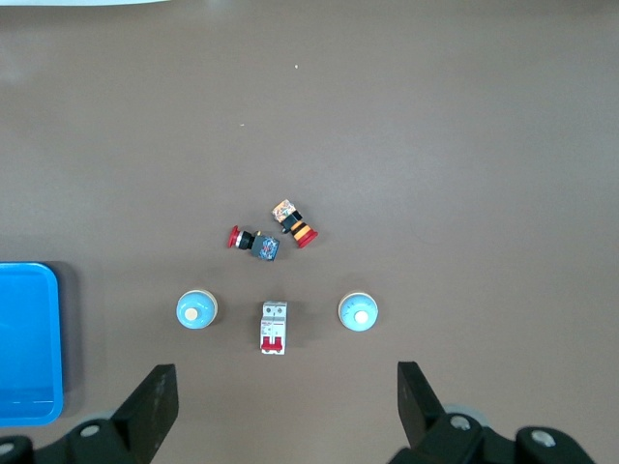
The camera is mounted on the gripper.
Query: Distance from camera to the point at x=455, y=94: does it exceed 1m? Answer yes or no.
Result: no
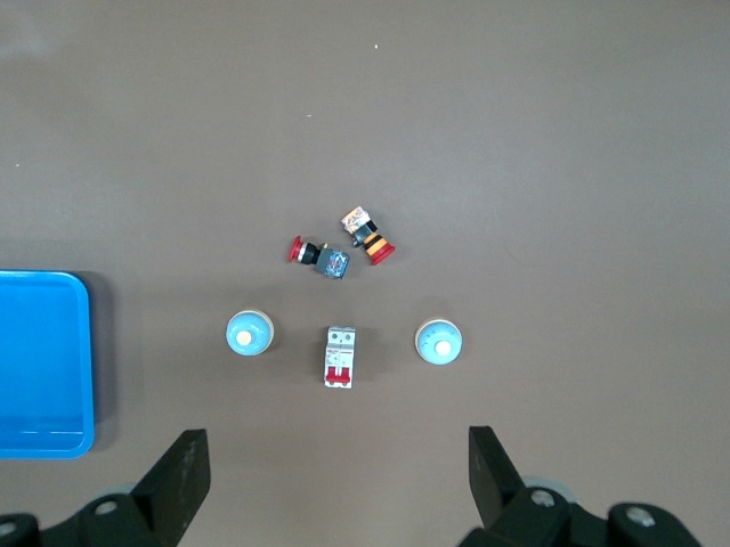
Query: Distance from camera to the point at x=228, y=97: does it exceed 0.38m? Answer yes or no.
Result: yes
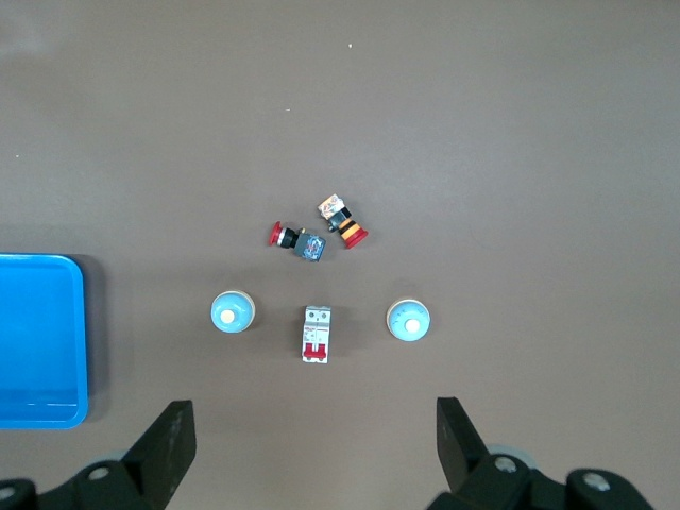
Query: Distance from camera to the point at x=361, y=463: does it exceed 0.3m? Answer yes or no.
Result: yes
